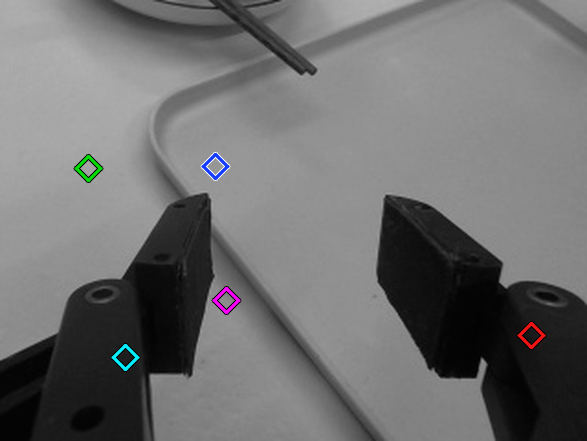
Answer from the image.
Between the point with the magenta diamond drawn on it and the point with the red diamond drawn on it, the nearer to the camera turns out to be the point with the red diamond drawn on it.
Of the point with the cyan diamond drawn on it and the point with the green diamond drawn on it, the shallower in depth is the point with the cyan diamond drawn on it.
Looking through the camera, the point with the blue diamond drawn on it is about twenty centimetres away.
